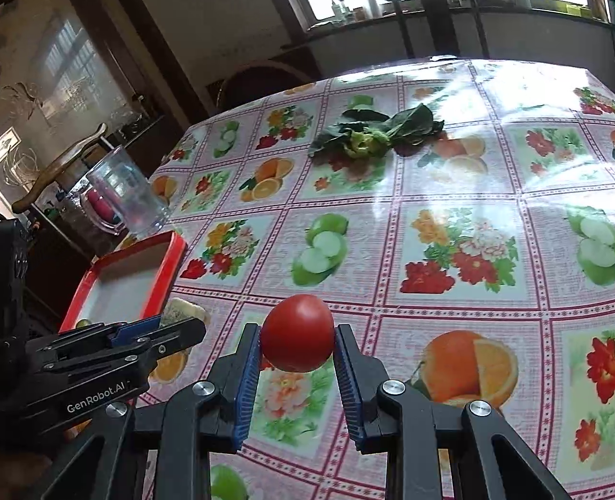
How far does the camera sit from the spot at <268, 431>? 6.6 in.
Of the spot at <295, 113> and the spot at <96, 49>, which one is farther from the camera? The spot at <96, 49>.
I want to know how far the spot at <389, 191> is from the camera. 11.4 in.
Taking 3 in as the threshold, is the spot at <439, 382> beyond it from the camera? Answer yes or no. Yes.
